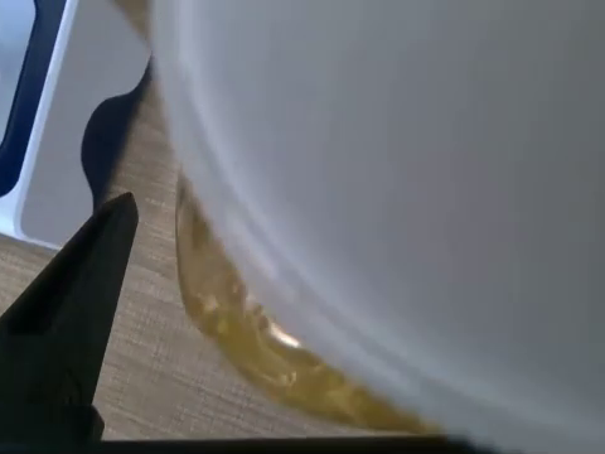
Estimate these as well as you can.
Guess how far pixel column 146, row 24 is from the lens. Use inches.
Approximately 6.9 inches.
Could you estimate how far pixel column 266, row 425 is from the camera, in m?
About 0.184 meters from the camera.
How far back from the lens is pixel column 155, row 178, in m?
It's about 0.195 meters away.
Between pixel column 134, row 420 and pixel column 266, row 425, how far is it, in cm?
Approximately 6.2 centimeters.
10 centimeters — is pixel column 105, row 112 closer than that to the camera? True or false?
False.
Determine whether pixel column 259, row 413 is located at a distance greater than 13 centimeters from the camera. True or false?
True.
